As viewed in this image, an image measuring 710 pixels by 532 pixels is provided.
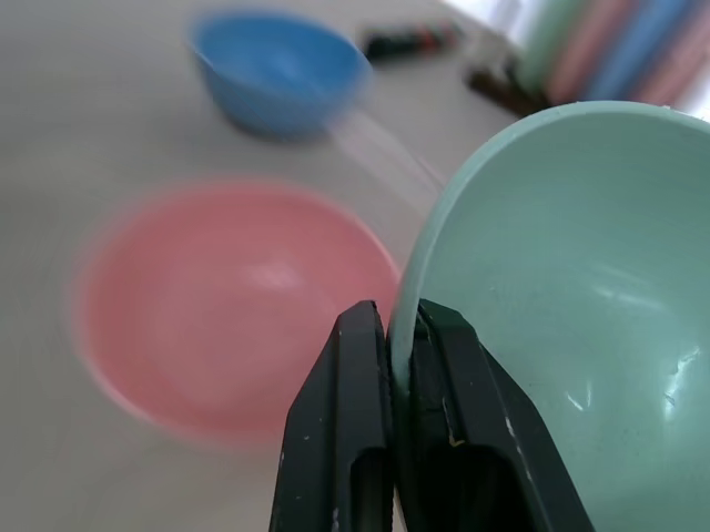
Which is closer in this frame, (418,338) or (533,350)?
(418,338)

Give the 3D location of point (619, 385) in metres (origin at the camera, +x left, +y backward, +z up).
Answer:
(-0.081, -0.130, -0.036)

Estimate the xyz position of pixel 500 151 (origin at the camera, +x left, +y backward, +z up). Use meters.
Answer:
(-0.028, -0.081, 0.021)

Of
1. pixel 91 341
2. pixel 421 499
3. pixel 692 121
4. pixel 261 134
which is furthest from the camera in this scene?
pixel 261 134

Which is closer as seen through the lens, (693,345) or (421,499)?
(421,499)

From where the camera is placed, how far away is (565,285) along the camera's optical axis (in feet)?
0.424

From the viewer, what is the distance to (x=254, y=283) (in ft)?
0.823

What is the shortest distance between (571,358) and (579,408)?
15mm

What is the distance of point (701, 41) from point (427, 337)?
1.373ft

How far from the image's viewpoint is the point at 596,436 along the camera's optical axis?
0.417 feet

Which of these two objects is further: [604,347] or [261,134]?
[261,134]

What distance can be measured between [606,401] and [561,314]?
3.0cm

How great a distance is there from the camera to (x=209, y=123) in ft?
1.117

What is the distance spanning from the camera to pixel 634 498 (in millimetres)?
125

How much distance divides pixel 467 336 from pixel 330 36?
384mm

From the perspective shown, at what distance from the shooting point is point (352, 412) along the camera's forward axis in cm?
6.1

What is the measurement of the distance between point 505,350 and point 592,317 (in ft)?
0.105

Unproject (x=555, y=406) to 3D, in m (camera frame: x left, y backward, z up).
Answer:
(-0.059, -0.125, -0.040)

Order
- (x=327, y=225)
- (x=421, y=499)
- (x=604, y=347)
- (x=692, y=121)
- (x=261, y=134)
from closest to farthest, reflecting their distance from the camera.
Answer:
(x=421, y=499) → (x=692, y=121) → (x=604, y=347) → (x=327, y=225) → (x=261, y=134)

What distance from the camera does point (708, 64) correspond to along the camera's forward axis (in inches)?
13.52

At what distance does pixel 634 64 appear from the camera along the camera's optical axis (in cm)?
37.0

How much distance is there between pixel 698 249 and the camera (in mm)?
128

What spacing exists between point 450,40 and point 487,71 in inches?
2.53
